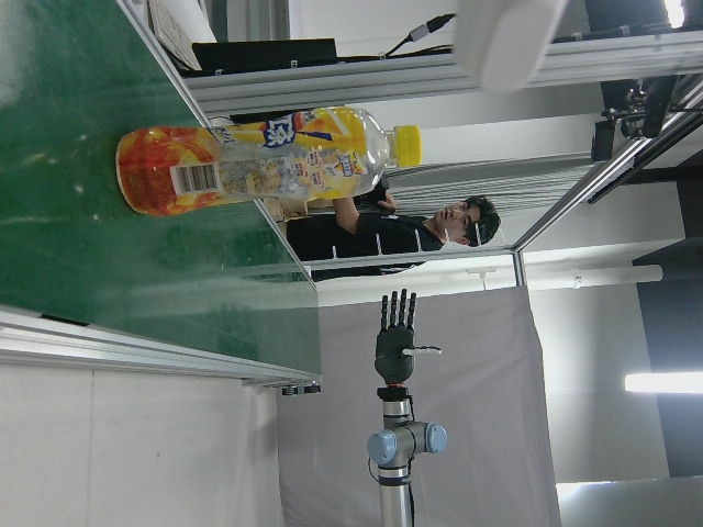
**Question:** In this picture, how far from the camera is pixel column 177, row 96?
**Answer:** That's 48.8 centimetres.

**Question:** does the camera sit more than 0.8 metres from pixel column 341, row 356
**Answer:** Yes.

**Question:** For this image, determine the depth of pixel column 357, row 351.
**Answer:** The camera is 184.5 centimetres from pixel column 357, row 351.

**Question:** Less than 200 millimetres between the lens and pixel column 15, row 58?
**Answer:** No.

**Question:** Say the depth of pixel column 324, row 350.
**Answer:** It's 185.6 centimetres away.

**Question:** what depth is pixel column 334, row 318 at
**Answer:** About 187.9 centimetres from the camera.

